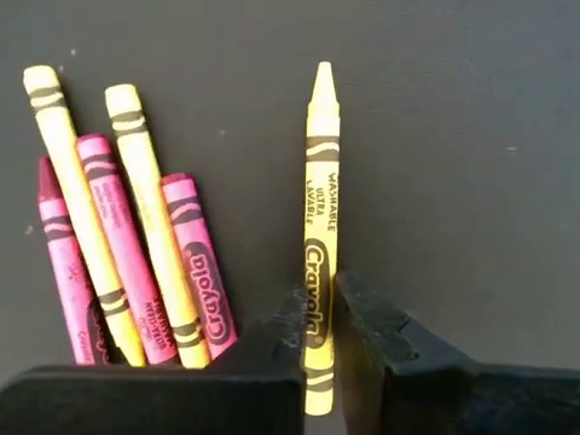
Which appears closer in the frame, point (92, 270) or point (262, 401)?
point (262, 401)

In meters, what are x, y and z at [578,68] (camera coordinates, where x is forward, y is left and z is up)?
(0.104, -0.074, 0.038)

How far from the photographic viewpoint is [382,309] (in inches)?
3.19

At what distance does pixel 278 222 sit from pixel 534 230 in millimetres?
69

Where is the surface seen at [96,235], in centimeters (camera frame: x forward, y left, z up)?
(10.7, 5.5, -0.5)

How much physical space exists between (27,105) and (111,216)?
46mm

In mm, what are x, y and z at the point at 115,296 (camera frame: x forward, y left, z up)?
(108, 50, -23)

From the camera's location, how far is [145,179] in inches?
4.17

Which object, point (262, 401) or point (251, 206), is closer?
point (262, 401)

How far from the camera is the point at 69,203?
106 millimetres

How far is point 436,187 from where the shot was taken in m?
0.108

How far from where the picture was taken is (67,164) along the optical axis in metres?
0.106

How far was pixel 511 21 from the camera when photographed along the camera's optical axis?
10.4 centimetres

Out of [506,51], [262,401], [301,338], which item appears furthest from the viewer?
[506,51]

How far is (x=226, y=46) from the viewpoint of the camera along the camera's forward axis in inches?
4.28

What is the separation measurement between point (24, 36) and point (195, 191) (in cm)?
7.1

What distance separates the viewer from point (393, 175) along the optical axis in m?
0.108

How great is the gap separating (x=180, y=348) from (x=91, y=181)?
0.173 ft

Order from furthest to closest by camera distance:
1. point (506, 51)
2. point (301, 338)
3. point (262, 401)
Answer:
point (506, 51) → point (301, 338) → point (262, 401)

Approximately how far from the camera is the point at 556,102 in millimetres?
105

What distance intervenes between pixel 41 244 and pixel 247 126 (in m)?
0.073

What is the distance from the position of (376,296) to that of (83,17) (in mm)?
112

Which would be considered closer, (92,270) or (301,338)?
(301,338)
